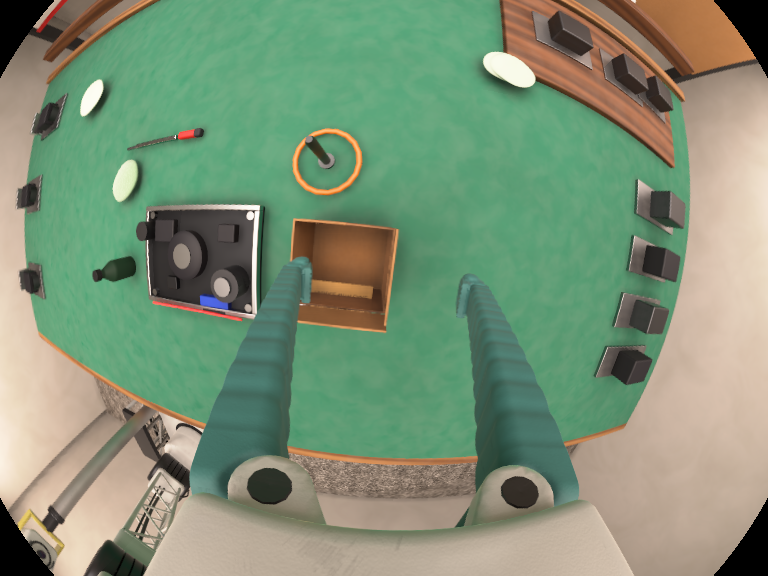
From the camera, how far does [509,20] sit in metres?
0.33

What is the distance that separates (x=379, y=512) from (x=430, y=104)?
2.46 meters

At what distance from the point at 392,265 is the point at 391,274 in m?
0.01

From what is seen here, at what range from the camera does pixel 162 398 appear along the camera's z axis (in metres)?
0.56

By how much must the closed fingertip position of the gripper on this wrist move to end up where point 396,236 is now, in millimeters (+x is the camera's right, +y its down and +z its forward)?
(12, -53, -16)

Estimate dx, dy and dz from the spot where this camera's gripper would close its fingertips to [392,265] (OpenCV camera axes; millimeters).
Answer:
(8, -22, -9)

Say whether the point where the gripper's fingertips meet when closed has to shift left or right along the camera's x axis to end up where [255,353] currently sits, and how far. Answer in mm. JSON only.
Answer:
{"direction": "left", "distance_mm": 53}

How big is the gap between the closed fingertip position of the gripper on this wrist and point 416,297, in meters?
0.21

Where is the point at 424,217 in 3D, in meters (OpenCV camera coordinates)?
(0.074, -0.129, 0.466)

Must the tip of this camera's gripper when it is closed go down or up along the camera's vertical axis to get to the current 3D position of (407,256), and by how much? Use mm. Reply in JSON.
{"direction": "up", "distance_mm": 55}

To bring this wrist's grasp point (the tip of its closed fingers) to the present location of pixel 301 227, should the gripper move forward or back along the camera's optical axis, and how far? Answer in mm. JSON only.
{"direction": "forward", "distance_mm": 69}

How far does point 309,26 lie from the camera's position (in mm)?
352

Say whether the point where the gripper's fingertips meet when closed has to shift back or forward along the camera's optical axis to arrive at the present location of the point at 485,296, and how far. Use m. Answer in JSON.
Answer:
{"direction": "back", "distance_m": 0.073}

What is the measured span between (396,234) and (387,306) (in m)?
0.08

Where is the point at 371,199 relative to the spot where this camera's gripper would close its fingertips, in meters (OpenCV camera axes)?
(-0.024, -0.156, 0.153)

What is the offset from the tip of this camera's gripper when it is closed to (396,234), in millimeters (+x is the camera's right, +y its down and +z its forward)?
(12, -55, -17)

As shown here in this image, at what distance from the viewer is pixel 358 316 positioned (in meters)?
0.35

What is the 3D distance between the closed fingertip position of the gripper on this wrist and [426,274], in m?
0.21

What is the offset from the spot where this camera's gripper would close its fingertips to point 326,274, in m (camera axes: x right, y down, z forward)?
(-0.109, -0.022, 0.180)

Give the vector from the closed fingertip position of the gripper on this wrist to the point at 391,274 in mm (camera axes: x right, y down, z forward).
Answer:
(7, -12, -6)
